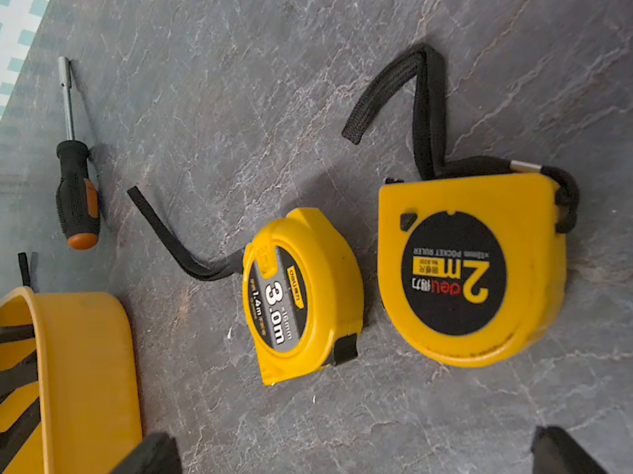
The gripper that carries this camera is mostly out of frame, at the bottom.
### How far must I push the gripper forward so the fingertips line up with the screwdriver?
10.9 inches

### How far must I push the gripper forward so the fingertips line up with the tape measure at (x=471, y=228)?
2.1 inches

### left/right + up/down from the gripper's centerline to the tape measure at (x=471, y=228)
1.4 inches right / 1.0 inches up

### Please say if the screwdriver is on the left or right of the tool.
left

